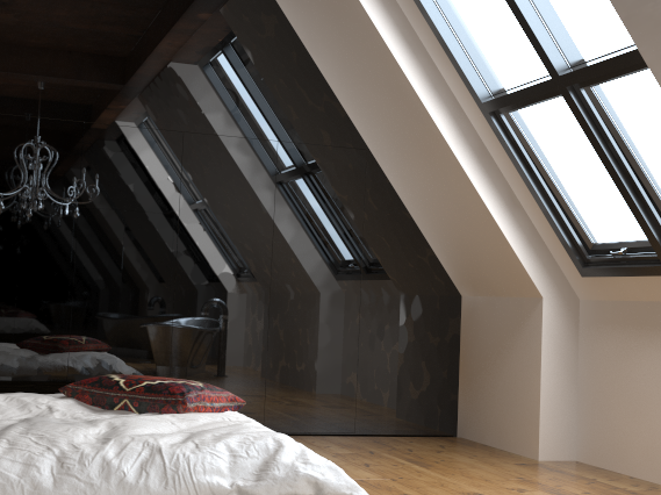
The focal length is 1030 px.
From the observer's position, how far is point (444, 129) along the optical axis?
248 inches

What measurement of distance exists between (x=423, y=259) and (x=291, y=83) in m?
1.58

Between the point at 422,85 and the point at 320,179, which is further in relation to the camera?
the point at 320,179

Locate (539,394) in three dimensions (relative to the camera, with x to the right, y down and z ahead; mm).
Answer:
(1291, 907, 6466)

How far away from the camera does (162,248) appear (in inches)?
267

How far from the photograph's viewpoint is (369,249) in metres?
7.29

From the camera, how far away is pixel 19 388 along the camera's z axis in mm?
6440

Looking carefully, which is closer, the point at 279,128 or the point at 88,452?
the point at 88,452

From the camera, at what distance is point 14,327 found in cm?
644

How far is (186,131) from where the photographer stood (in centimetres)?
687

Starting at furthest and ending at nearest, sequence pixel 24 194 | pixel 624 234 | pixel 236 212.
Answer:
pixel 236 212
pixel 24 194
pixel 624 234

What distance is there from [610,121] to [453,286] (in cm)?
241

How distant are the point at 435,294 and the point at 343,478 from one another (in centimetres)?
386

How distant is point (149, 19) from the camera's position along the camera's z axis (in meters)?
6.80

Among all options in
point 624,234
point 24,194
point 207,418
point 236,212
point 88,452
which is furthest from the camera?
point 236,212

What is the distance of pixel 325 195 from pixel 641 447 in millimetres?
2647

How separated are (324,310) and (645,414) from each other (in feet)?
7.39

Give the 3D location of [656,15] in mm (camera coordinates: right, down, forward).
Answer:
(1321, -940, 4198)

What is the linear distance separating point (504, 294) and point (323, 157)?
1.55m

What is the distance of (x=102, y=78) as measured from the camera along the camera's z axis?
21.9ft

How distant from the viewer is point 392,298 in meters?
7.33

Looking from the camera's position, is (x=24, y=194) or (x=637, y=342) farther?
(x=24, y=194)

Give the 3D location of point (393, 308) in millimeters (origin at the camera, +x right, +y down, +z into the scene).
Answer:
(442, 430, 7329)
